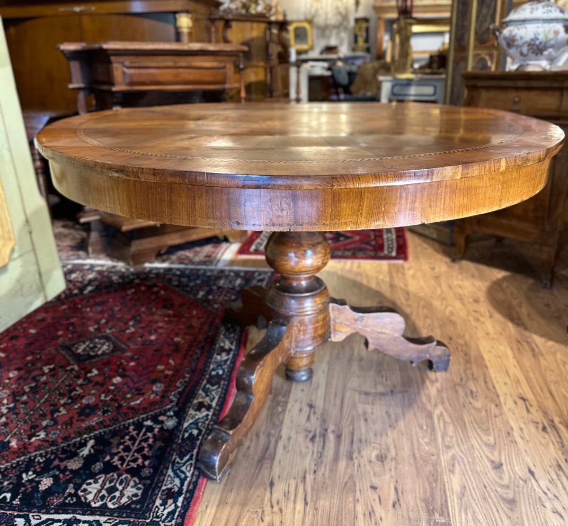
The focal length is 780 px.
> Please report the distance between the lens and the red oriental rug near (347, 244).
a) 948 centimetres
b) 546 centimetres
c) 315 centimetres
c)
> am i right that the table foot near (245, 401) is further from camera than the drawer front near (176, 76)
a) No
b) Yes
a)
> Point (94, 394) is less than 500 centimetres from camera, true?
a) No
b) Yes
b)
